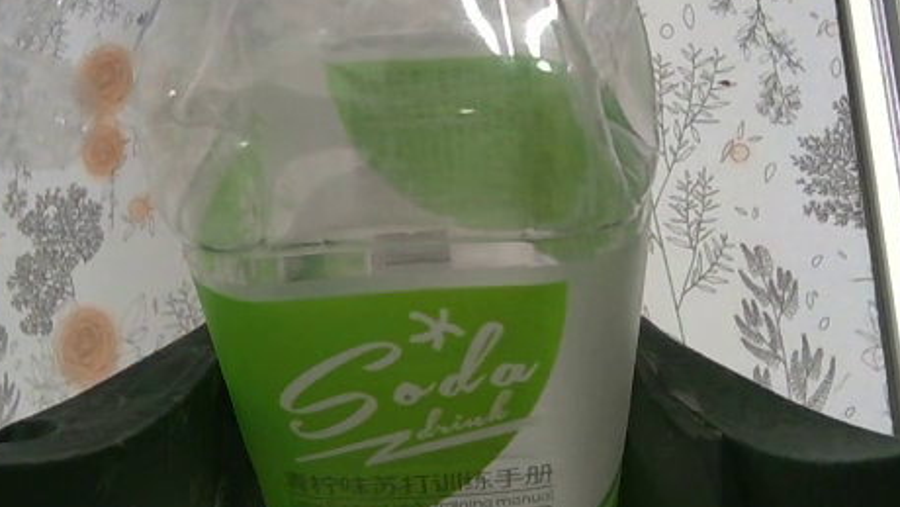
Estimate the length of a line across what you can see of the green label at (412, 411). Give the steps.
Physical size ≈ 3.5 cm
Opposite edges: (237, 414), (533, 409)
Apparent size = √((533 - 237)² + (414 - 409)²) = 296 px
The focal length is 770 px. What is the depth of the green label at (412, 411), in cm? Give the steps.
Depth = focal length × physical size / apparent size = 770 × 3.5 / 296 = 9.1 cm
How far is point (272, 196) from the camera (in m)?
0.078
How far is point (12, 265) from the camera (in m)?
0.431
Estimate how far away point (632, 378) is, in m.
0.097
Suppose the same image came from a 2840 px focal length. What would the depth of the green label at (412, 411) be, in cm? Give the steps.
Depth = focal length × physical size / apparent size = 2840 × 3.5 / 296 = 33.6 cm
